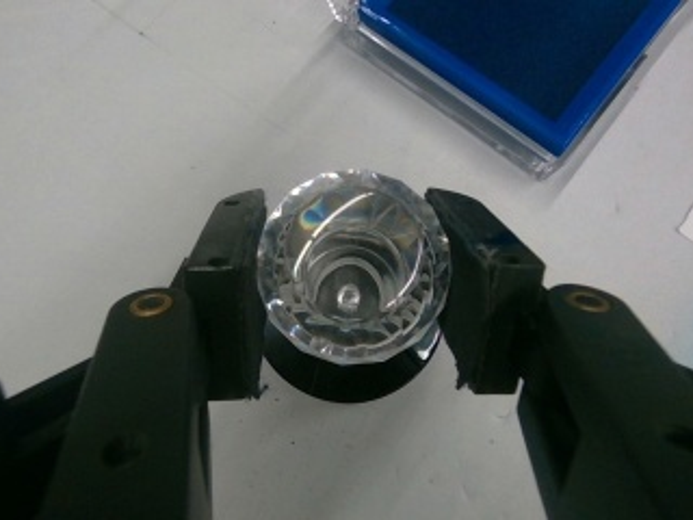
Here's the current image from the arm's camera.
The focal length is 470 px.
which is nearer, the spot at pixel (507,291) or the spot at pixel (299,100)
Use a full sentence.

Looking at the spot at pixel (507,291) and the spot at pixel (299,100), what sits nearer the lens is the spot at pixel (507,291).

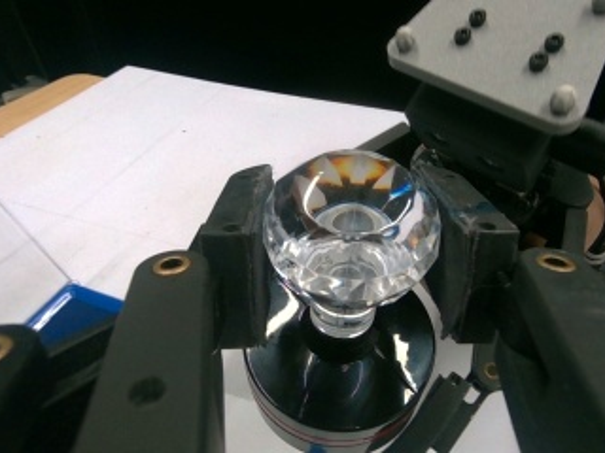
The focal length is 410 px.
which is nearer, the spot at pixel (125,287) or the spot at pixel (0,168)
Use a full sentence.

Looking at the spot at pixel (125,287) and the spot at pixel (0,168), what sits nearer the lens is the spot at pixel (125,287).

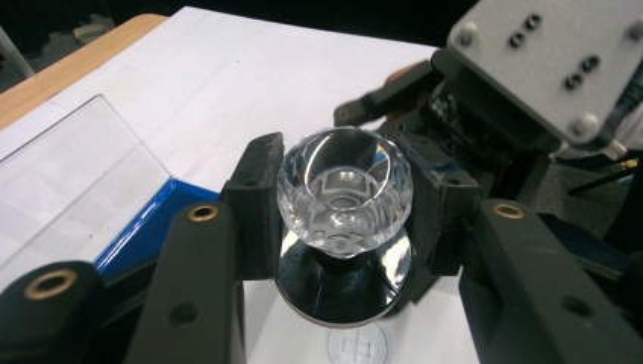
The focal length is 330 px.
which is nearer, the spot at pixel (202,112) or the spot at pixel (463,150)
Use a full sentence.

Looking at the spot at pixel (202,112) and the spot at pixel (463,150), what sits nearer the lens is the spot at pixel (463,150).

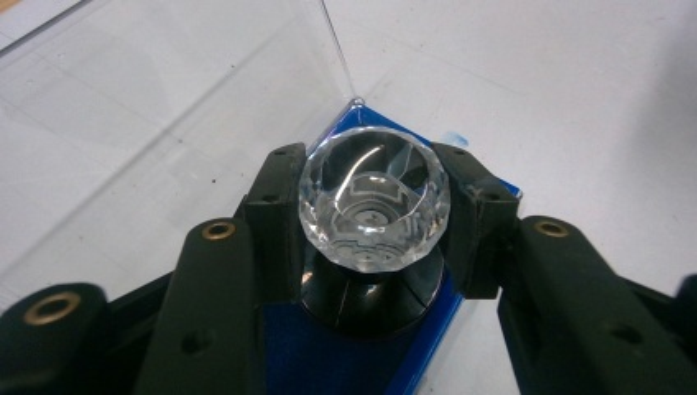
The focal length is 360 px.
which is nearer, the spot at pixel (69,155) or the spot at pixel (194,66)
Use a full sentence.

Looking at the spot at pixel (69,155) and the spot at pixel (194,66), what sits nearer the lens is the spot at pixel (69,155).

